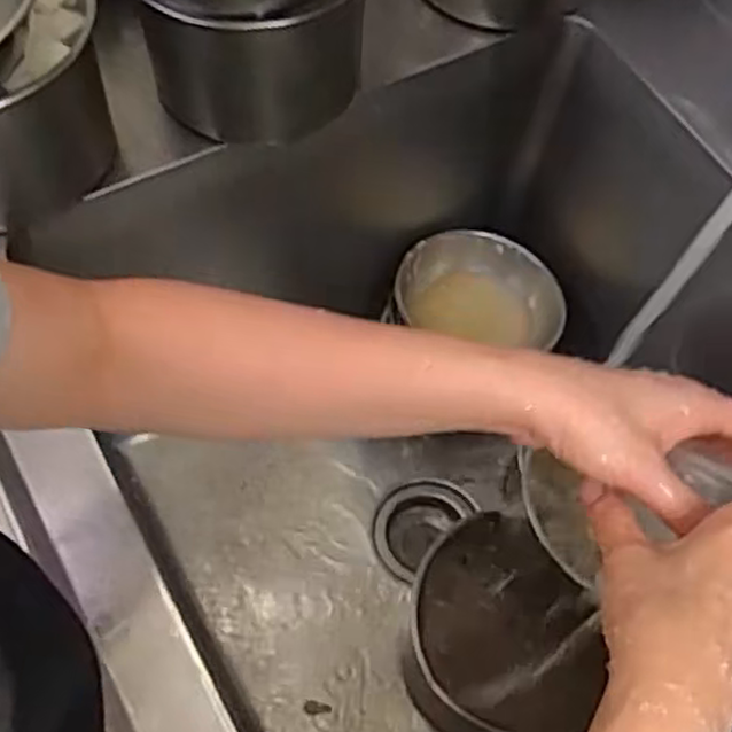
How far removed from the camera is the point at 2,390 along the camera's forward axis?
1.146ft

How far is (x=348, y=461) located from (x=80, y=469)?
0.424m

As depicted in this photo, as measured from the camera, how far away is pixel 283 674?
0.793 meters

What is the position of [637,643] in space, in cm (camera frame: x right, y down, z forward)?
(10.2, 10.5, 31.2)

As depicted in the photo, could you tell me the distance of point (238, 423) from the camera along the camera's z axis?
39.2cm

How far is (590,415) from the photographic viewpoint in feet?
1.204

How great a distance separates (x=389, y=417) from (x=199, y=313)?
0.321 ft

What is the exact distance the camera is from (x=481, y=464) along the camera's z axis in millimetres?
915

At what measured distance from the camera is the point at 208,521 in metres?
0.863

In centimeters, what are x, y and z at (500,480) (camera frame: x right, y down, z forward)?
(14.4, 12.7, 91.0)

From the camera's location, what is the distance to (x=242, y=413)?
15.32 inches

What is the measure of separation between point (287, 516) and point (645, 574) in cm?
57.6

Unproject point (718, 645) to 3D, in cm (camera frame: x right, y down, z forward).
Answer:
(13.2, 10.6, 31.1)

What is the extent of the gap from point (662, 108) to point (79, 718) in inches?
25.34

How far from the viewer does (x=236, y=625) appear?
0.815 meters

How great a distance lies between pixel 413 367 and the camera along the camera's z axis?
37.9 cm

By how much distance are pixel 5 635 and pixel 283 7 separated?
16.43 inches
